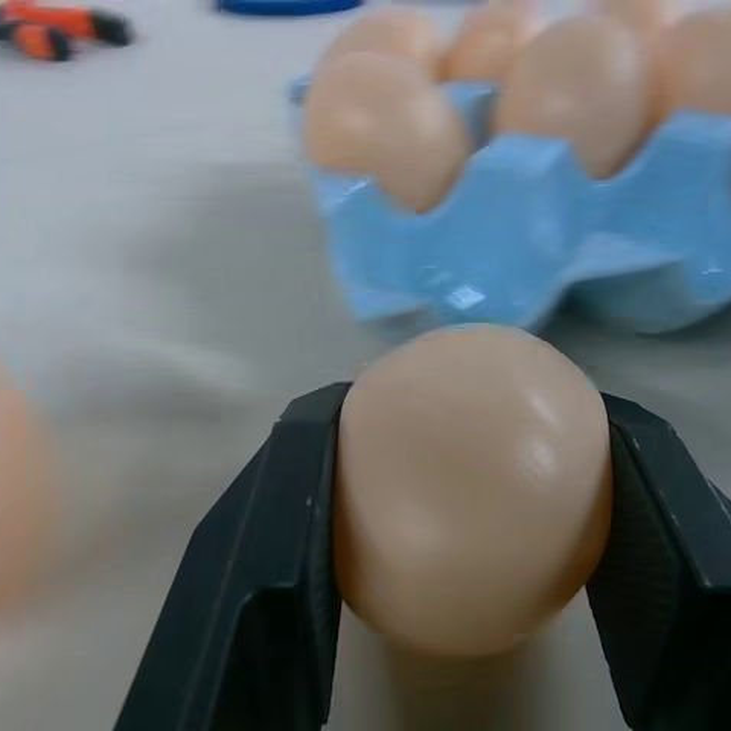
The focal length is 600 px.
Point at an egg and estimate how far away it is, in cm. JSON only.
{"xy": [474, 471], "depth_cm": 7.1}
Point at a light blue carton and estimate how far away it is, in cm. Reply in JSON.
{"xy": [471, 250], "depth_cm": 13.4}
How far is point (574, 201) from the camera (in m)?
0.135
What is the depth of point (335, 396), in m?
0.089
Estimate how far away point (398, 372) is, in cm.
8.0
